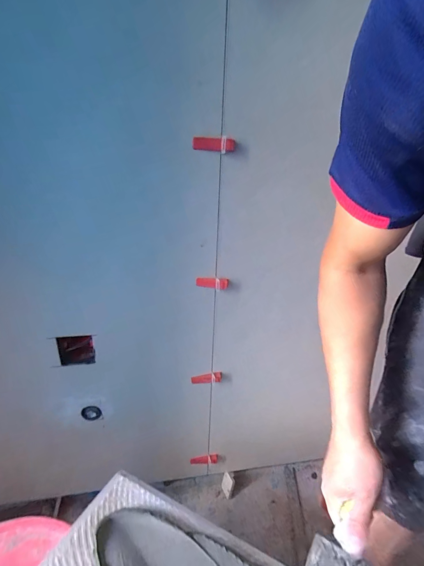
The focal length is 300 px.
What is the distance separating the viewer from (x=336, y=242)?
381mm

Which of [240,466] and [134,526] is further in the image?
[240,466]

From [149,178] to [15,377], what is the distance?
585 mm

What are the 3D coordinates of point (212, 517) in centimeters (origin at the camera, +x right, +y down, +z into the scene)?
(0.2, 64.5, 81.7)

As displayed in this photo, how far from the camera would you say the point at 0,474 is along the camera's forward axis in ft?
2.430

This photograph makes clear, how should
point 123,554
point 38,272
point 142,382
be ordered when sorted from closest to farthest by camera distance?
point 123,554
point 38,272
point 142,382

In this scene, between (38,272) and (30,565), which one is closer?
(30,565)

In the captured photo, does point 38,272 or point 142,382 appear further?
point 142,382

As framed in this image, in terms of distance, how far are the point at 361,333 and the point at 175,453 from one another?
65.9 centimetres

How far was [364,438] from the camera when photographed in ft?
1.219

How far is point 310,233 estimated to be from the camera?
26.62 inches

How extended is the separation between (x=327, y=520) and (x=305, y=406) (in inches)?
12.10

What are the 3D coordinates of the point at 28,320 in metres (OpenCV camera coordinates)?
(-0.430, 0.087, 0.697)

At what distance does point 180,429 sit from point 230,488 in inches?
10.15

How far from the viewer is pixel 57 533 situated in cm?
47.5

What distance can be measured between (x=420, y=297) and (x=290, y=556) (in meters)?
0.720

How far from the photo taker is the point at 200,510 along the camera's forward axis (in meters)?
0.836

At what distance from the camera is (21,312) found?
0.684 m

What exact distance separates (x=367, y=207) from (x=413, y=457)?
38.5 cm

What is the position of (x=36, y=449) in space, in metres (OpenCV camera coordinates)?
(-0.453, 0.428, 0.766)

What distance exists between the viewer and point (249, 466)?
2.869 feet

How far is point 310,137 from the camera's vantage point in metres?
0.612

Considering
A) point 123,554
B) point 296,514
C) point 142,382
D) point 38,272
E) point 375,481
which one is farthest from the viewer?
point 296,514
